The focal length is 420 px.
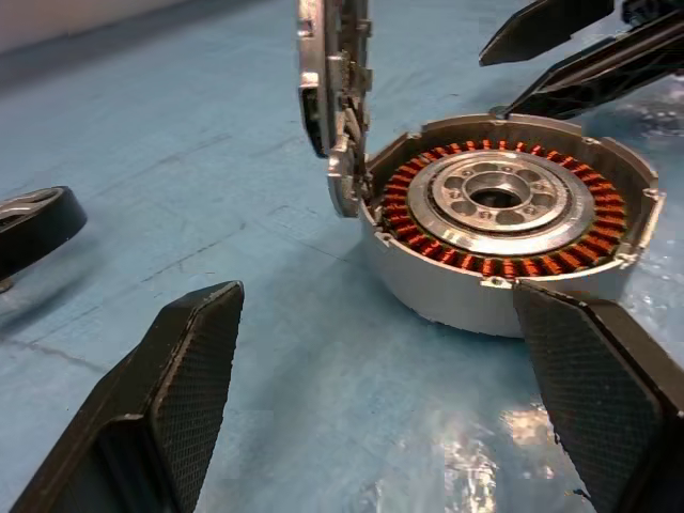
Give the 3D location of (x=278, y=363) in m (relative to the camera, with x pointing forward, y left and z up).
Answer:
(0.132, 0.020, -0.032)

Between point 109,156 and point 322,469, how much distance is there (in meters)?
0.232

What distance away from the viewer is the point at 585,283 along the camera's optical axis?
107mm

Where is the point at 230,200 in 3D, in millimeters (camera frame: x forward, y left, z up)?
(203, 55, 29)

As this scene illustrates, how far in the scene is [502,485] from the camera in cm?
10.0

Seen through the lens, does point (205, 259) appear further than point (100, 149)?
No

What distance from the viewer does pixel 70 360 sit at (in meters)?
0.141

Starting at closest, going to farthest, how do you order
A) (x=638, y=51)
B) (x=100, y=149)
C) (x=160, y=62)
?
(x=638, y=51)
(x=100, y=149)
(x=160, y=62)

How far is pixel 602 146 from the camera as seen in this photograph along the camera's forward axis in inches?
5.72

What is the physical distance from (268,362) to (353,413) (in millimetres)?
32

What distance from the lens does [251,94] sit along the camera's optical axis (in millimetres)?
303

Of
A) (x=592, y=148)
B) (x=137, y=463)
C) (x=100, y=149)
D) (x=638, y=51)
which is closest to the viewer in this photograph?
(x=137, y=463)

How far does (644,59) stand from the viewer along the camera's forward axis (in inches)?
6.75

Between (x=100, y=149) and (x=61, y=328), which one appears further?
(x=100, y=149)

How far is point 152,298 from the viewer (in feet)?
0.523

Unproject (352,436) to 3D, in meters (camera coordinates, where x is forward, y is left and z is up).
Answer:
(0.113, -0.002, -0.047)

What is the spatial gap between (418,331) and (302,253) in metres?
0.058

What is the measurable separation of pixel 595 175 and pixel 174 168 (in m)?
0.203

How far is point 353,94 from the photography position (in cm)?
10.8

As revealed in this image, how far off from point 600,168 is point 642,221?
0.119 feet

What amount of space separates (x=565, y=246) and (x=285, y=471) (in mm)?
100

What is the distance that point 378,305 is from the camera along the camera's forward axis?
14.6 cm

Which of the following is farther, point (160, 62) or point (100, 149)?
point (160, 62)
